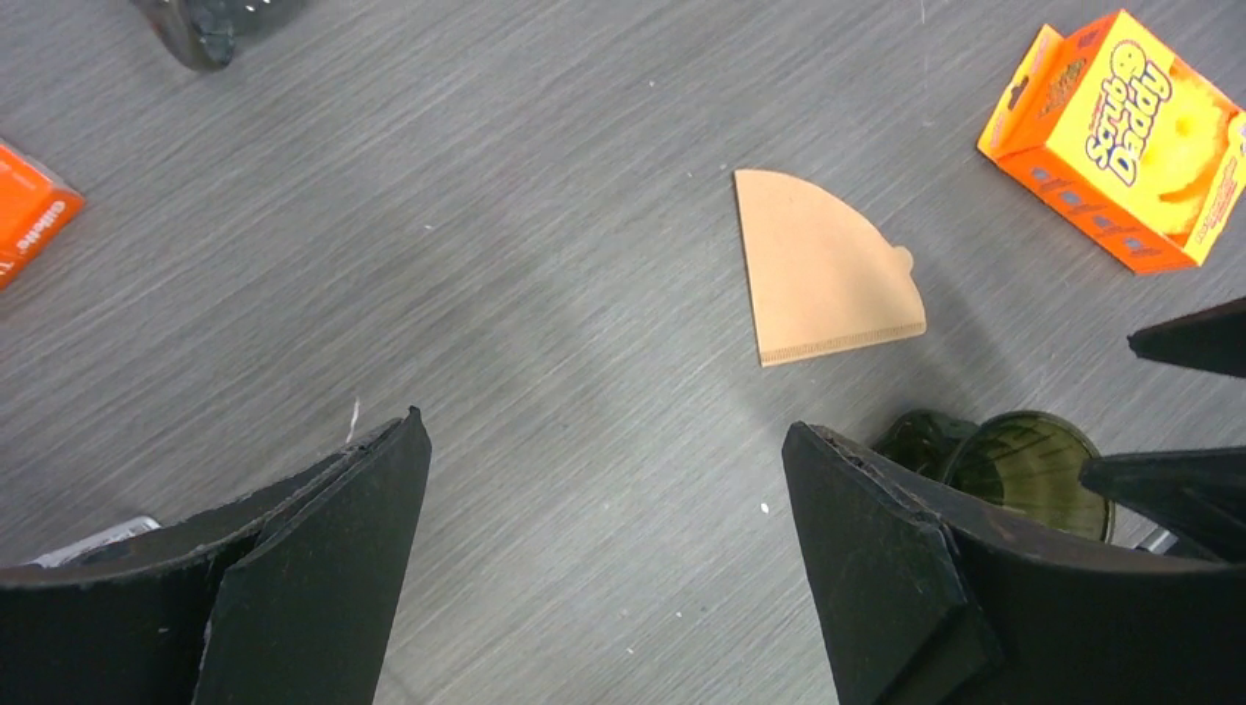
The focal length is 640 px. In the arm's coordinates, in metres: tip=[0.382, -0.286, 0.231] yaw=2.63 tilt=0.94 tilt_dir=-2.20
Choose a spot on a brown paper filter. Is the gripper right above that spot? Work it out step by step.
Brown paper filter: pixel (836, 300)
Where the gripper would land: (551, 409)
Gap right in the image ≈ 0.175 m
Gap up in the image ≈ 0.068 m
Image right, in the arm's axes = (cos(yaw), sin(yaw)) = (cos(2.63), sin(2.63)) = (-0.872, 0.490)
Image up, in the arm's axes = (-sin(yaw), cos(yaw)) = (-0.490, -0.872)
Move = gap right × image right + gap up × image up = 0.175 × (-0.872, 0.490) + 0.068 × (-0.490, -0.872) = (-0.186, 0.026) m
Target = tip + move = (0.382, -0.286) + (-0.186, 0.026) = (0.196, -0.260) m
Distance to move = √((-0.186)² + 0.026²) = 0.188 m
Lined up (within 0.02 m)? 0.188 ≥ 0.02, so no
